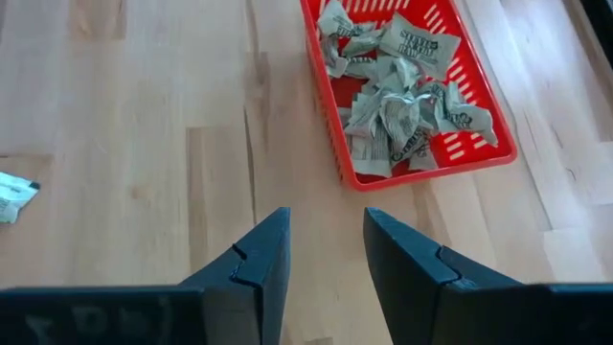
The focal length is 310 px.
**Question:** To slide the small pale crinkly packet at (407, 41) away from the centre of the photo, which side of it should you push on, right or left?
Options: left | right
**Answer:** left

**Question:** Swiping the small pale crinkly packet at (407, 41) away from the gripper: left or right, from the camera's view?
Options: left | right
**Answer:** right

